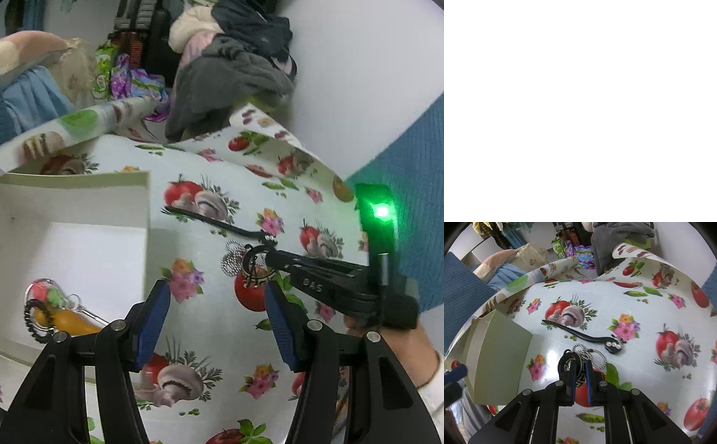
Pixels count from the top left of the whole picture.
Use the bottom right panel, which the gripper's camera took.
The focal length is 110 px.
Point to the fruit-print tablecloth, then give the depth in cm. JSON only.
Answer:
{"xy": [640, 303], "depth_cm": 17.7}

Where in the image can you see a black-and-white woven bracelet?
[566, 359]

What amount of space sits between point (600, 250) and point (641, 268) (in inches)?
10.44

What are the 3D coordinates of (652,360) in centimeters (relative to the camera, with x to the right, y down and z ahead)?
(12.0, 4.1, 13.9)

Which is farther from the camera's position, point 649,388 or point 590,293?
point 590,293

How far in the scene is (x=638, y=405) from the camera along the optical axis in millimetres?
50

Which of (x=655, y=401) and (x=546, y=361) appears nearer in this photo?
(x=655, y=401)

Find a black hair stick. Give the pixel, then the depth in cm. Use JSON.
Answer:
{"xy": [581, 336], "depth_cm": 17.6}

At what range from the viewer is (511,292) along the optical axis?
276 mm

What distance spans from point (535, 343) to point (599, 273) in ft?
2.513

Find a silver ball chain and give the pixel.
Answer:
[593,356]

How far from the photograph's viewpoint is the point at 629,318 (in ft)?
0.576

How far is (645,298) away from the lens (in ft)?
0.582

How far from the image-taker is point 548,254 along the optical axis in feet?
1.995

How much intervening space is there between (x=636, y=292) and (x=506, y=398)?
356mm

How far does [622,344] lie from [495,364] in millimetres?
221

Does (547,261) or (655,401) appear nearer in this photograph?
(655,401)

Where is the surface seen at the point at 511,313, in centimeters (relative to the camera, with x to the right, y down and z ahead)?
(-24.5, -8.2, 31.4)

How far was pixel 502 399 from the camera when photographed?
0.452 feet

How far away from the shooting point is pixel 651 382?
0.127 metres

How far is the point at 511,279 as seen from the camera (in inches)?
15.62
